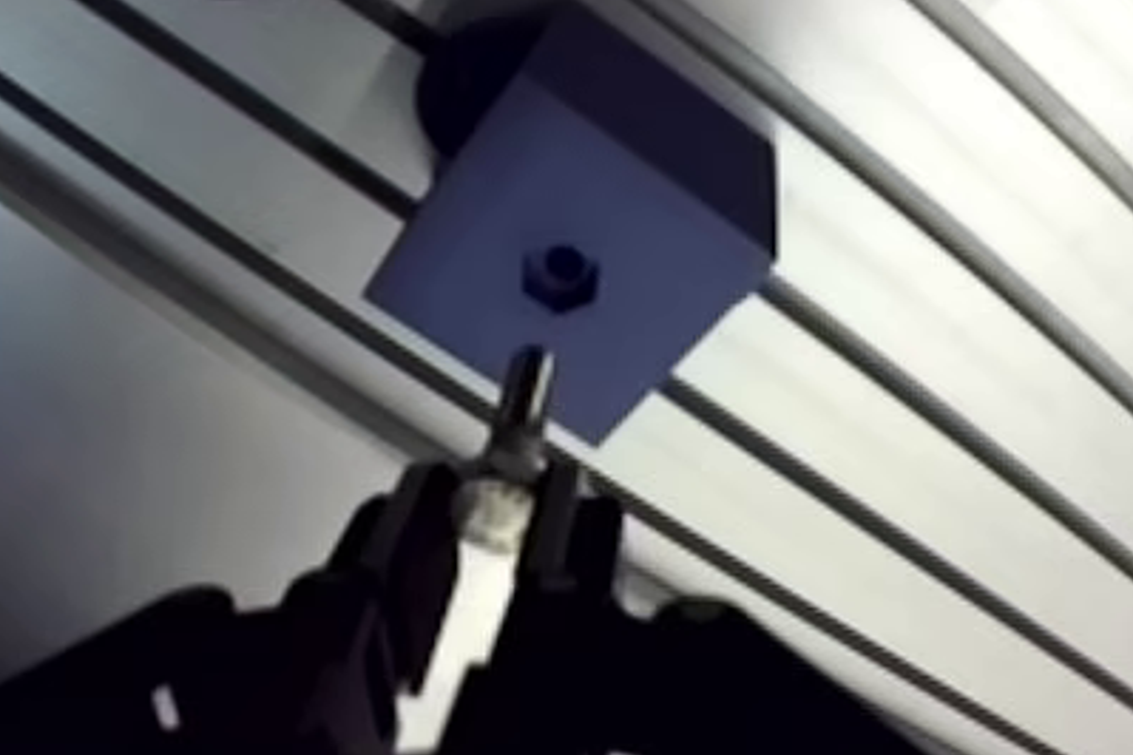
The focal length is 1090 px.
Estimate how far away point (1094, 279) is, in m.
0.327
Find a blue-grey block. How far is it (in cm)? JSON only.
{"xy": [606, 166], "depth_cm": 24.3}
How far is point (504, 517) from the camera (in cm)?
17.1
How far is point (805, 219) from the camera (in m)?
0.324
